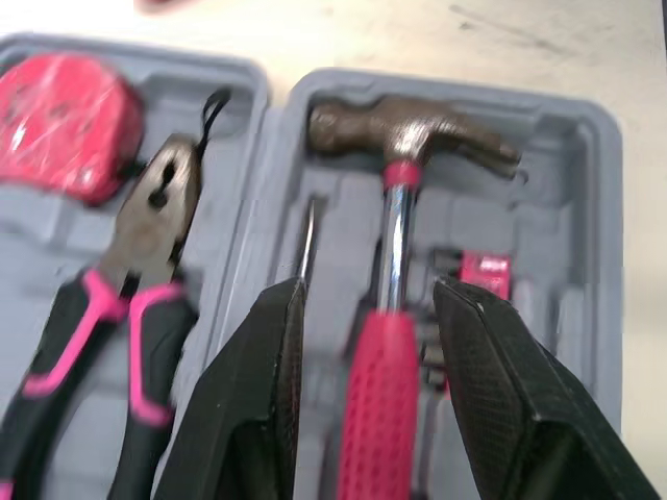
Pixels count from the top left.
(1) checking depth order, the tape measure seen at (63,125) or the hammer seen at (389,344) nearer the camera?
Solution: The hammer
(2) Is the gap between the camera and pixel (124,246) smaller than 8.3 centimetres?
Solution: Nope
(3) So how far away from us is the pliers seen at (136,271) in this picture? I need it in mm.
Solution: 140 millimetres
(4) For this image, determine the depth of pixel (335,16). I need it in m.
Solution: 0.181 metres
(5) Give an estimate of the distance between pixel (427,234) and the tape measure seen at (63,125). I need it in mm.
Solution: 140 millimetres
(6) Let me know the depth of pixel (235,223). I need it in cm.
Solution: 14.0 centimetres
